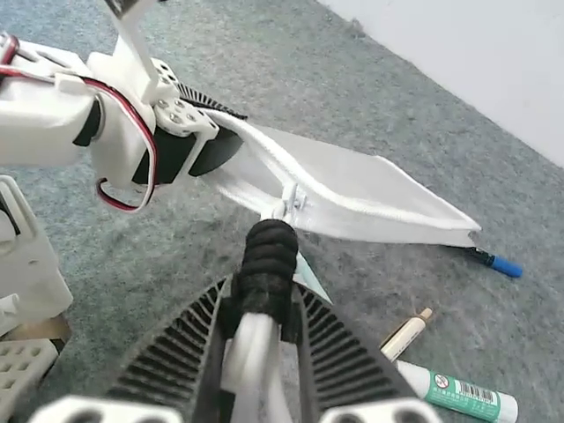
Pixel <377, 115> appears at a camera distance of 44.3 cm.
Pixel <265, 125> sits 40.3 cm from the camera.
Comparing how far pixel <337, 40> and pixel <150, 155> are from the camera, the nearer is pixel <150, 155>.
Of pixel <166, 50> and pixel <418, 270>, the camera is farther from pixel <166, 50>.
